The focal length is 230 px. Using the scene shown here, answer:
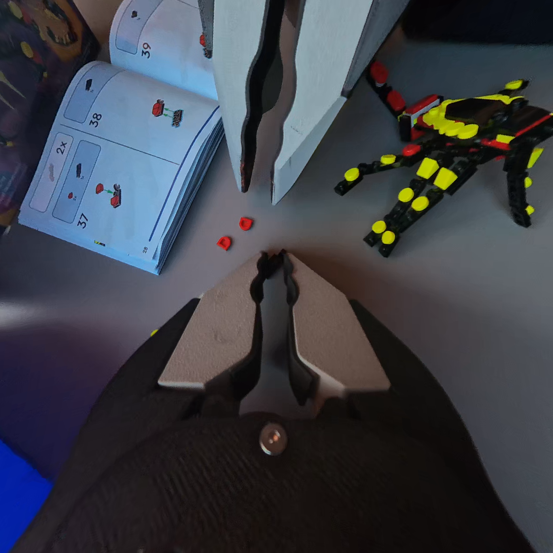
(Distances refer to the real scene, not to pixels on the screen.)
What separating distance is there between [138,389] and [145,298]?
0.327 ft

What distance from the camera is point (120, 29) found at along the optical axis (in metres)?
0.169

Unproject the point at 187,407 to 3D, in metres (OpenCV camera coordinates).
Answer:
(-0.023, 0.035, 0.061)

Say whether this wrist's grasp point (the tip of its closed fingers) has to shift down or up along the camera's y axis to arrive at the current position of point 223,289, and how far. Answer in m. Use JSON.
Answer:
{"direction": "down", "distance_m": 0.021}

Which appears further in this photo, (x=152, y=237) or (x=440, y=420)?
(x=152, y=237)

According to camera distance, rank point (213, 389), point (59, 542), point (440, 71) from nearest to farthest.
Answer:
point (59, 542) < point (213, 389) < point (440, 71)

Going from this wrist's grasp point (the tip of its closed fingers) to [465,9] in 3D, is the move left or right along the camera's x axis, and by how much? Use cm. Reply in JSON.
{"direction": "right", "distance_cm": 13.7}

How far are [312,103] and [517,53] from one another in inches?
8.55

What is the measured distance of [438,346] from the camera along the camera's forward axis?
147 millimetres

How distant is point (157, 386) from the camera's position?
64 mm

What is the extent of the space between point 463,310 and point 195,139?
0.206 meters

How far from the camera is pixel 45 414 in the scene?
0.136 metres

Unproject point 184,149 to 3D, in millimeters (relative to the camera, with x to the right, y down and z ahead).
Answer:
(-59, -81, 148)

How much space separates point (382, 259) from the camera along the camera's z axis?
0.156 m

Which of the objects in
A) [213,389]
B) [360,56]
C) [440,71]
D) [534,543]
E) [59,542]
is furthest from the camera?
[440,71]

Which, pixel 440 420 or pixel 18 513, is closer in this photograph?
pixel 440 420

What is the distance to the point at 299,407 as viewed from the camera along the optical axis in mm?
140

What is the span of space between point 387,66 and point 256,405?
265mm

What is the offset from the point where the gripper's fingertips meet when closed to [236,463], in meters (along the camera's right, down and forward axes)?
(-0.008, 0.052, -0.106)

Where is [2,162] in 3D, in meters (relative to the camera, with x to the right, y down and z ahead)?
(-0.167, -0.070, 0.142)

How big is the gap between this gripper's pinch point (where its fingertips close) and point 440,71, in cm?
19.7

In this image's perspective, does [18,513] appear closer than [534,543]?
Yes

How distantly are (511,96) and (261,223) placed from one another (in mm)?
191

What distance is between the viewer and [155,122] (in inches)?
6.00

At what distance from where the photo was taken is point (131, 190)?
0.484 feet

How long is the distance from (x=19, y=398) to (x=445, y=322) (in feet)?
0.869

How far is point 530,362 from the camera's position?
14.5cm
